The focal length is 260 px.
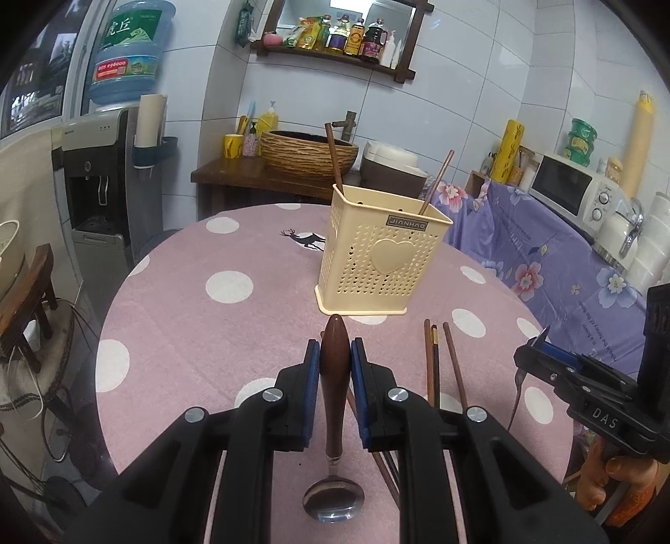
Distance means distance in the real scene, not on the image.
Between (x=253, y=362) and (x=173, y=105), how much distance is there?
3.113 feet

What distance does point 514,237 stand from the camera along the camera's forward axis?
87.6 cm

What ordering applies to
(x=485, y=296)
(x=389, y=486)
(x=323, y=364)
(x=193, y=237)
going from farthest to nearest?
(x=485, y=296) → (x=193, y=237) → (x=389, y=486) → (x=323, y=364)

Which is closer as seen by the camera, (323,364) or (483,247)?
(323,364)

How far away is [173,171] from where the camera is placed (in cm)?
77.6

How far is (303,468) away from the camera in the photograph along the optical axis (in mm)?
172

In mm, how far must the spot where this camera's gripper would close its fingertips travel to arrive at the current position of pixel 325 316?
205

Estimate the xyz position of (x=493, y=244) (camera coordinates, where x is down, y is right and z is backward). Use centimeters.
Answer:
(-16.2, 69.2, -97.2)

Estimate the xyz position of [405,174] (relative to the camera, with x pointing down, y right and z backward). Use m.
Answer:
(-0.345, 0.226, -0.764)

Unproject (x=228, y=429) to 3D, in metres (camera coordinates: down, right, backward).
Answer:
(0.045, -0.033, -0.064)

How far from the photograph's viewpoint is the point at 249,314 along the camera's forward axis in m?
0.306

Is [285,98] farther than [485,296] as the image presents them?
Yes

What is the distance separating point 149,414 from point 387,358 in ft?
0.888

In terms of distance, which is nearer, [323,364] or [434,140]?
[323,364]

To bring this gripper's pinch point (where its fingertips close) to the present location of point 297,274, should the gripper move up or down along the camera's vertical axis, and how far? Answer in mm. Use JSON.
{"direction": "up", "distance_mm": 45}

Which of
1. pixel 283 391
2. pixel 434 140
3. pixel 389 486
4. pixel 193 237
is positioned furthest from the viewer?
pixel 434 140

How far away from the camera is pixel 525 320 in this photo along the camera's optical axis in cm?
43.6

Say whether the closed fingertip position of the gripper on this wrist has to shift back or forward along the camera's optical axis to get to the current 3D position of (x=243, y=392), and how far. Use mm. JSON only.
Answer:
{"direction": "forward", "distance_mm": 90}

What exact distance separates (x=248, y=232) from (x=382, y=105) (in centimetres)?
101.8

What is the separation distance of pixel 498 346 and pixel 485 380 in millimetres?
95

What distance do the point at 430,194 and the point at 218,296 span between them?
32.2 cm

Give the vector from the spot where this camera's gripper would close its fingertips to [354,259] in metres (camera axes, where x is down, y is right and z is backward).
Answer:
(-0.059, 0.022, -0.161)

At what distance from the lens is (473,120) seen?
41.04 inches

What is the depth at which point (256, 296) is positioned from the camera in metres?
0.335

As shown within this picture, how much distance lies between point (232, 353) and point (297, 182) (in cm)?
69.1

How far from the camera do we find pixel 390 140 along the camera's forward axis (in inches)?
44.69

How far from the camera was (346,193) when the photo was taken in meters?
0.306
